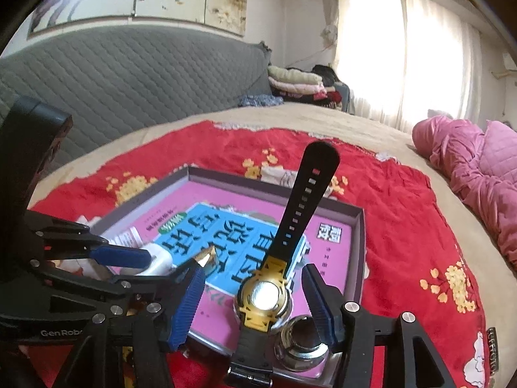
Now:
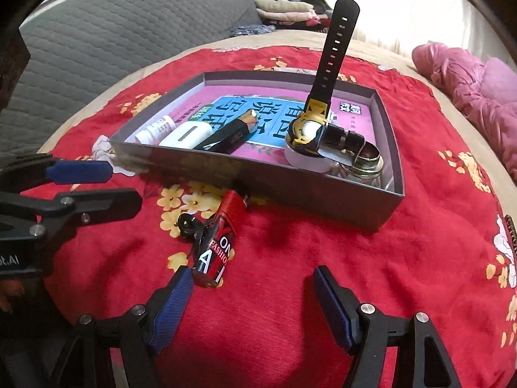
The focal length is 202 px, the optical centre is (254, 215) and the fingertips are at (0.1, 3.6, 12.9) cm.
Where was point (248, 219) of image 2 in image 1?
[187, 367]
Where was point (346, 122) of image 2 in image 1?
[319, 256]
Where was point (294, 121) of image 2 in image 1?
[245, 281]
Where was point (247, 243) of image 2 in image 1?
out of view
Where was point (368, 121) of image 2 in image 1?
[346, 252]
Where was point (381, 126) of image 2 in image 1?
[356, 262]
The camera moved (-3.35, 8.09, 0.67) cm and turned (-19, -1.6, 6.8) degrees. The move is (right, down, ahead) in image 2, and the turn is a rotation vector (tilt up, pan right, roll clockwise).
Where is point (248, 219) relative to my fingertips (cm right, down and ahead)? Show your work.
Same point in image 1: (187, 367)
Lens distortion: too large to triangulate
Estimated depth: about 15.5 cm
Right of the camera = (x - centre x) * depth / focal length = (248 - 254) * 15.5 / 202 = -0.5 cm
Down from the camera = (y - centre y) * depth / focal length = (219 - 215) * 15.5 / 202 = 0.3 cm
Offset = (right, down, depth) - fingertips = (-0.5, 0.3, 15.5) - (0.1, 3.6, 12.9) = (-0.6, -3.3, 2.6) cm
Between the fingers? no
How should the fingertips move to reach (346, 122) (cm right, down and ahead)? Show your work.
Same point in image 1: (319, 256)
Lens distortion: too large to triangulate
Estimated depth: about 21.0 cm
Right of the camera: about 11.2 cm
Down from the camera: about -11.3 cm
Offset = (right, down, depth) - fingertips = (11.2, -11.3, 21.0) - (0.1, 3.6, 12.9) = (11.1, -14.9, 8.1) cm
Between the fingers? no
